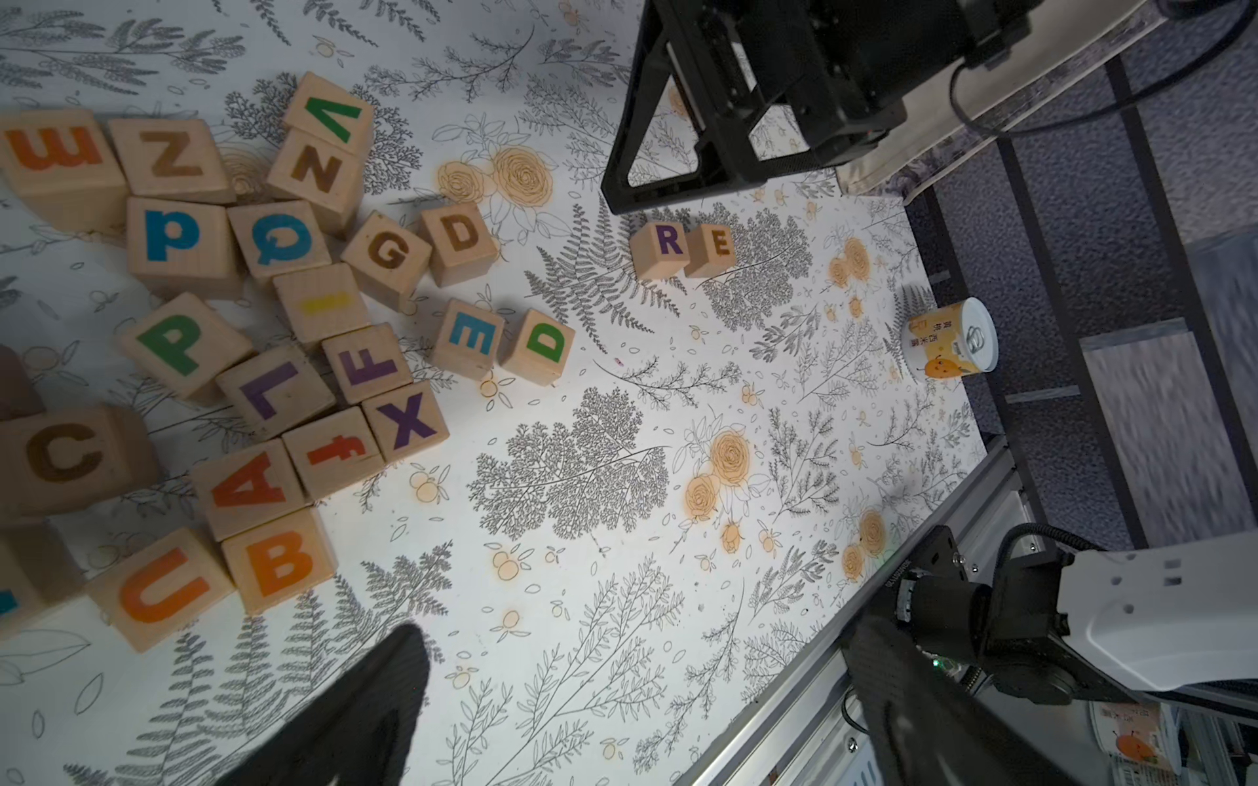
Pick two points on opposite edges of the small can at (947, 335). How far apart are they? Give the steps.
Real size ≈ 7.0 cm
Edges: (942, 307), (956, 376)
Size in the image = √((956 − 942)² + (376 − 307)²) = 70 px
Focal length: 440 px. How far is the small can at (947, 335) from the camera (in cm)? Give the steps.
Depth = focal length × real size / size in the image = 440 × 7.0 / 70 = 44.0 cm
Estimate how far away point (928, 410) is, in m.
0.50
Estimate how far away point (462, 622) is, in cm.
23.2
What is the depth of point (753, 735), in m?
0.31
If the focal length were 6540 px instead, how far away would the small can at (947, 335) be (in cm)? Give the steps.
Depth = focal length × real size / size in the image = 6540 × 7.0 / 70 = 654.0 cm
